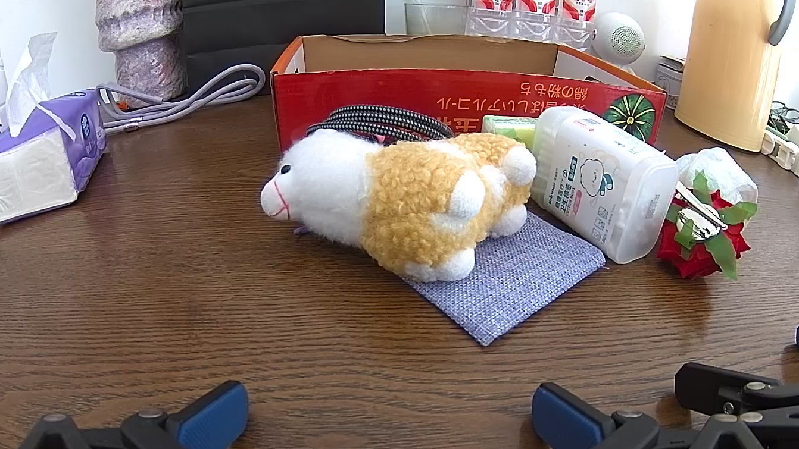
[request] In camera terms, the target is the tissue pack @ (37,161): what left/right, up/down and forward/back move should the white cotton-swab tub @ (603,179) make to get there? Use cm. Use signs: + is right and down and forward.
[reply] -38.1, -3.8, 4.1
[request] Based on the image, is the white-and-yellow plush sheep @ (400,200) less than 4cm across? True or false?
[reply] False.
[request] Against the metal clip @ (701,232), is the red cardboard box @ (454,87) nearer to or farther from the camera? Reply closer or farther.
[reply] farther
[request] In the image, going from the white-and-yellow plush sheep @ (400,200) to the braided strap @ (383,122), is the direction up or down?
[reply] up
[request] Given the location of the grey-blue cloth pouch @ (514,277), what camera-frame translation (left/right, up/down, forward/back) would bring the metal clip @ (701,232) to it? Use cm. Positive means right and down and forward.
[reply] -11.1, 2.5, 0.7
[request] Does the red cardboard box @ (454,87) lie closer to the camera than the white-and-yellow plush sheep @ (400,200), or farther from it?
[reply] farther
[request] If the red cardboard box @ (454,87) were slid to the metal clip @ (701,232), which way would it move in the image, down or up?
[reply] down
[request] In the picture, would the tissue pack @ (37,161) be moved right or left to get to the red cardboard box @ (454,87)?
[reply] right
